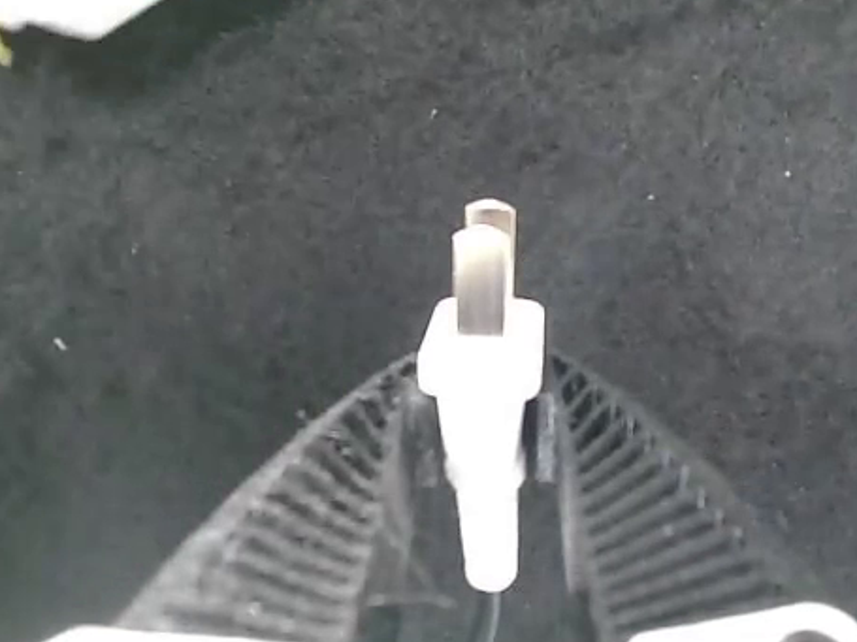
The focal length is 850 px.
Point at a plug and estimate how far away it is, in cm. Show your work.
Location: (486, 456)
Opposite edges: (430, 396), (535, 396)
Span in pixels = 535 - 430 = 105 px
Physical span ≈ 1.4 cm
Distance from the camera = focal length * physical span / span in pixels = 850 * 1.4 / 105 = 11.3 cm
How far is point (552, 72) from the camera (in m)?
0.155
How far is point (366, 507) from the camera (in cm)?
9.4
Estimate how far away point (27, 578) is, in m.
0.156
